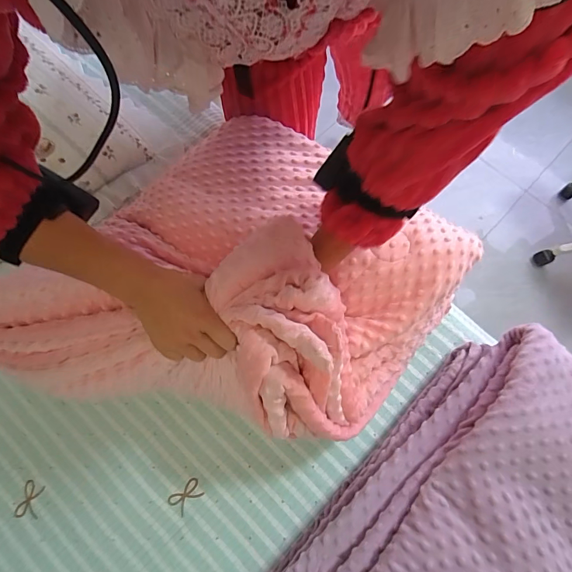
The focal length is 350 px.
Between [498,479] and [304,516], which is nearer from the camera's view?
[498,479]

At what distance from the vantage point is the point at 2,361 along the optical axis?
479 millimetres

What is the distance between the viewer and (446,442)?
1.630 ft

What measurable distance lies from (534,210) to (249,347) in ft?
5.428

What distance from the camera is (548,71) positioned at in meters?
0.257

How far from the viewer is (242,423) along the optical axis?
61.8cm

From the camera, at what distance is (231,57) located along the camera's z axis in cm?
30.4

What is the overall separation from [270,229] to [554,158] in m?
1.776

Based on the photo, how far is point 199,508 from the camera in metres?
0.565

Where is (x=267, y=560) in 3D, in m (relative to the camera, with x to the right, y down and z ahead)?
(-0.030, 0.449, 0.544)

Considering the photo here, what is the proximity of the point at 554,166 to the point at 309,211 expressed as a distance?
1.620 meters

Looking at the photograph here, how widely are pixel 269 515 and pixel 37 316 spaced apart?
0.473m

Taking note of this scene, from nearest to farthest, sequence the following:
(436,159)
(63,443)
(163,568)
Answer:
(436,159), (163,568), (63,443)

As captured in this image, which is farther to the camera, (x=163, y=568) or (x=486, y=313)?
(x=486, y=313)

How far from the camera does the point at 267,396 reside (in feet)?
1.228

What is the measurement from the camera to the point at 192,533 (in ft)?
1.806

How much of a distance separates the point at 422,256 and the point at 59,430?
26.31 inches

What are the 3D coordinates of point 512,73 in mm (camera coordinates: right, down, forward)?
(155, -145, 263)

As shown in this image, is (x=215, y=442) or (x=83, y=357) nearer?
(x=83, y=357)

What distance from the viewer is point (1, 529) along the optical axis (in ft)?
1.733

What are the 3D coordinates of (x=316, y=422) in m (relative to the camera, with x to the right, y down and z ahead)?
(0.036, 0.165, 0.416)

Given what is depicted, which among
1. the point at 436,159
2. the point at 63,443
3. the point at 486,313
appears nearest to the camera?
the point at 436,159
